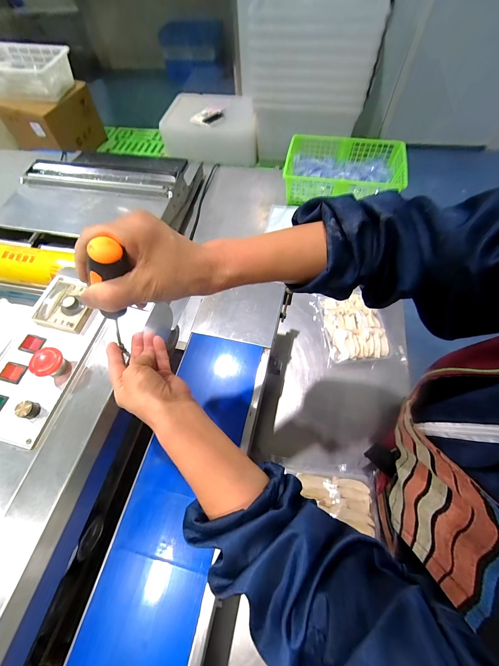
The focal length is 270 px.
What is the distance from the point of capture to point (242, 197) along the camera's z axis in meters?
0.88

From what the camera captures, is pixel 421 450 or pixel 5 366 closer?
pixel 421 450

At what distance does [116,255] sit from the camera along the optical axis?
7.70 inches

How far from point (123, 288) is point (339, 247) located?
0.653ft

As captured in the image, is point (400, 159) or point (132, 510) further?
point (400, 159)

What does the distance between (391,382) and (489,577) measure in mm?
457

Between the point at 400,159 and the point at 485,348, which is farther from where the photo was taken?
the point at 400,159

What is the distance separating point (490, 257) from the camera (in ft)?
0.68

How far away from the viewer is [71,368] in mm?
354

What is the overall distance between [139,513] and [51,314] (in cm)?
30.6

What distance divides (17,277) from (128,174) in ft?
1.35

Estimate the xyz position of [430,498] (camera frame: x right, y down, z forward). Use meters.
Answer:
(0.153, 0.140, 0.226)

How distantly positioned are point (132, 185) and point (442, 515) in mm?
892

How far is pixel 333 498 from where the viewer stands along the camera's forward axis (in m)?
0.46

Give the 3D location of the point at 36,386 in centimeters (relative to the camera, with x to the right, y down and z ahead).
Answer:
(-26.9, 6.8, 33.7)

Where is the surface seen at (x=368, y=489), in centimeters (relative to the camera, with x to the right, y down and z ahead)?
(21.2, 27.8, 47.2)

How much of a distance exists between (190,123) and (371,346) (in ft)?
7.51

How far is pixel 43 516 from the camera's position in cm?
28.9

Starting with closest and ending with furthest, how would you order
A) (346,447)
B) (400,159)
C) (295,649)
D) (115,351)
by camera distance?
(295,649) → (115,351) → (346,447) → (400,159)

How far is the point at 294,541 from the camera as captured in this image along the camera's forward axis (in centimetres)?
23.0

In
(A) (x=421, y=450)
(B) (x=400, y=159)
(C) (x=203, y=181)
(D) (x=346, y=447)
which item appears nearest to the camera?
(A) (x=421, y=450)

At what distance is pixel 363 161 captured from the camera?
0.86 meters

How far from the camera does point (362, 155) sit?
85.3cm
